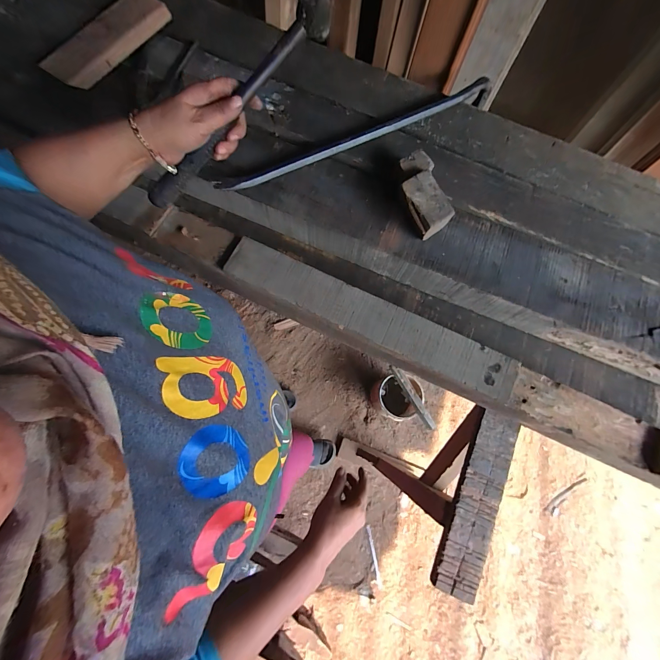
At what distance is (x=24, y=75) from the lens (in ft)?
1.864

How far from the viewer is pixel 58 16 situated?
58.2 centimetres

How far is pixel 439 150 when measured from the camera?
0.568 metres

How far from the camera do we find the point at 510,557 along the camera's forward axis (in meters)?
1.147

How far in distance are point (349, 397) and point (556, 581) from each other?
103.1cm

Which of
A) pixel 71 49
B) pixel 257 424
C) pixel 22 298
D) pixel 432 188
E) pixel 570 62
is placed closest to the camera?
pixel 22 298

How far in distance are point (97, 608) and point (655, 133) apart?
138.1cm

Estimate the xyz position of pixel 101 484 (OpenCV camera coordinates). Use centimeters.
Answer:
(-9.1, 6.2, 11.9)

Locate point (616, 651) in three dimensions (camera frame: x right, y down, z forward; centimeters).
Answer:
(103.4, 116.2, 107.3)

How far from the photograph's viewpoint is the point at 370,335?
1.631 feet

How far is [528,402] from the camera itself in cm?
49.5

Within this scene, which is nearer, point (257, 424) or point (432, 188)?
point (257, 424)

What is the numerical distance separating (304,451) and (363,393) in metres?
0.590

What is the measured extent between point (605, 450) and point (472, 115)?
65.0 cm

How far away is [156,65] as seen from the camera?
0.579 metres

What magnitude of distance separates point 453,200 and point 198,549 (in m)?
0.604

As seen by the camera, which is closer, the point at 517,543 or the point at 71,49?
the point at 71,49

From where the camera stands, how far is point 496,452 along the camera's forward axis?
1.918 feet

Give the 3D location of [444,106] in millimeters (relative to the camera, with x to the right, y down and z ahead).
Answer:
(222, -434, 577)

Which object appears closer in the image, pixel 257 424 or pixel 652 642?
pixel 257 424

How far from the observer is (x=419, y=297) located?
0.575 metres

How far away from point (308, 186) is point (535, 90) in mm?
1184

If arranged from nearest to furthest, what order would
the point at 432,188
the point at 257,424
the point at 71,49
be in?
the point at 257,424
the point at 432,188
the point at 71,49
